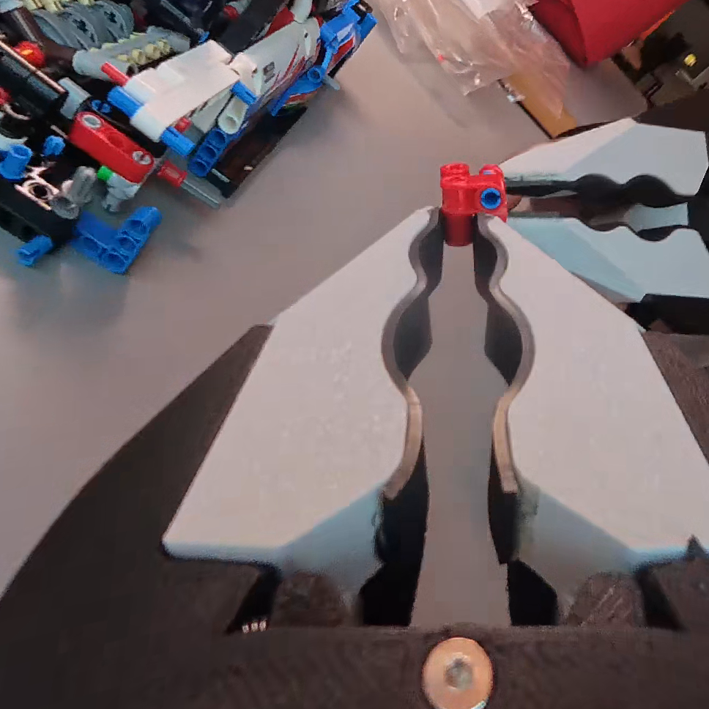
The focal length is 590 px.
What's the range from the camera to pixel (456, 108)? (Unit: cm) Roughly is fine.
Depth: 48 cm.

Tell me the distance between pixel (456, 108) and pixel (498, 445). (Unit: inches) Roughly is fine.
Roughly 18 in in a straight line.

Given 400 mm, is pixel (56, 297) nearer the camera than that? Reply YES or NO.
YES.

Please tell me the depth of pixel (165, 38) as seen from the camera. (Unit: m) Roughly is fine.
Pixel (165, 38) sits about 0.21 m away.

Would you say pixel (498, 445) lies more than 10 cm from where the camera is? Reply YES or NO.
NO.

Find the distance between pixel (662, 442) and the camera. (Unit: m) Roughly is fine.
It's 0.07 m away.

